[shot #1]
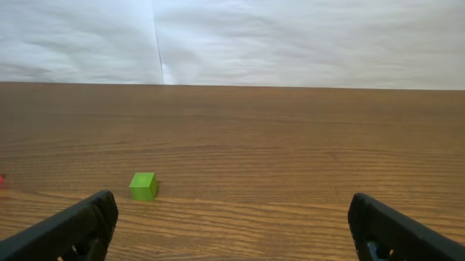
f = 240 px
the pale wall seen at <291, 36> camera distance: 0.557 m
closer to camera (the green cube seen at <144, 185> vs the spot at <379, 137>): the green cube seen at <144, 185>
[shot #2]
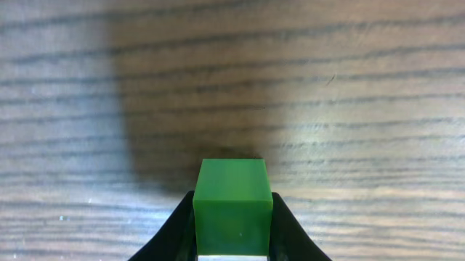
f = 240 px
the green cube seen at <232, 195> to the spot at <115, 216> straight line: 0.072 m
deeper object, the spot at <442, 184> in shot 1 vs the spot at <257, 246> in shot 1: the spot at <442, 184> in shot 1
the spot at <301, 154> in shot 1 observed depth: 0.396 m
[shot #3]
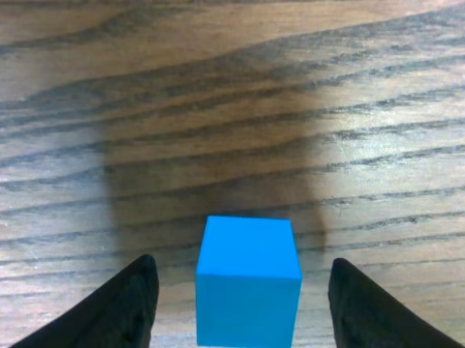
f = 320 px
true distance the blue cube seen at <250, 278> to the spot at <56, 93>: 0.069 m
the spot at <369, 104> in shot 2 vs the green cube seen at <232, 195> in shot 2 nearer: the green cube seen at <232, 195> in shot 2
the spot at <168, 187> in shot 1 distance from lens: 0.337 m
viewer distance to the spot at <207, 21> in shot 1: 0.551 m
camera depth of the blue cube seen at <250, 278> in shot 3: 0.075 m
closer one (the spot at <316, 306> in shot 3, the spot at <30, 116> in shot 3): the spot at <30, 116> in shot 3
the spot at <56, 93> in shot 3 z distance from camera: 0.084 m
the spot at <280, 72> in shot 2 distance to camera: 0.092 m
